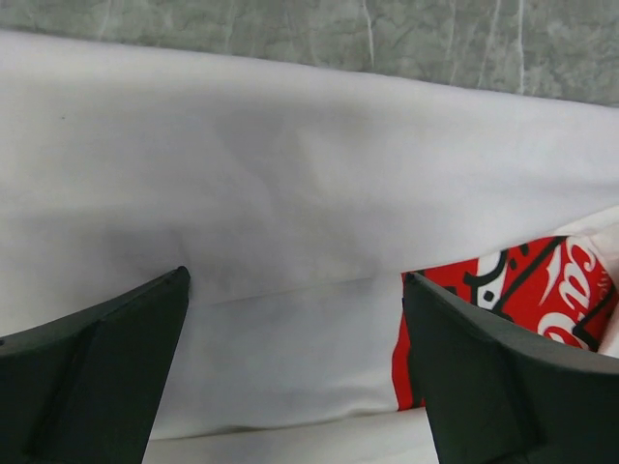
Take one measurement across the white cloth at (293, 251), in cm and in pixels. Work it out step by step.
Real size ≈ 16.6 cm
Opposite edges: (275, 425), (314, 69)
Size in pixels = √((314 − 275)² + (425 − 69)²) = 358 px
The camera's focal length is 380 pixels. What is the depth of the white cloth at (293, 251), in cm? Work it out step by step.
Depth = focal length × real size ÷ size in pixels = 380 × 16.6 ÷ 358 = 17.6 cm
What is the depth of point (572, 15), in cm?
21.6
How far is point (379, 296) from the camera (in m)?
0.195
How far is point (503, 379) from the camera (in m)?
0.072
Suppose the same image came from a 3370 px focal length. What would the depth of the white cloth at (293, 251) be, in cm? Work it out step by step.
Depth = focal length × real size ÷ size in pixels = 3370 × 16.6 ÷ 358 = 156.3 cm
